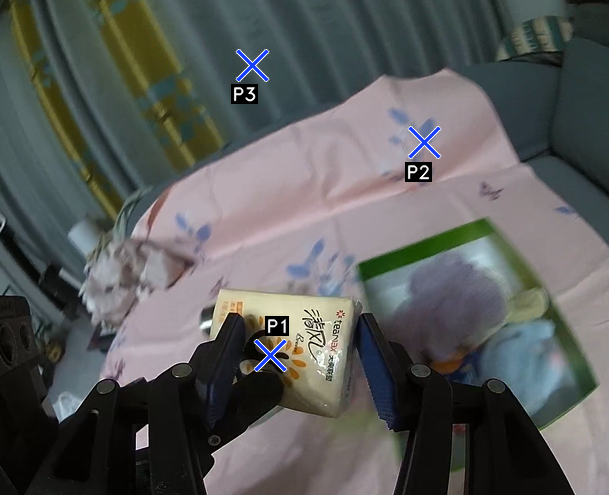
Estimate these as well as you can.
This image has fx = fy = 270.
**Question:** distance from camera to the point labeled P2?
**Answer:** 485 mm.

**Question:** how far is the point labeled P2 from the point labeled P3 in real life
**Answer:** ~675 mm

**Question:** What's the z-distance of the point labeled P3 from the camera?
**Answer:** Its depth is about 782 mm.

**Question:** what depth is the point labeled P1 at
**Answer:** Somewhere near 113 mm.

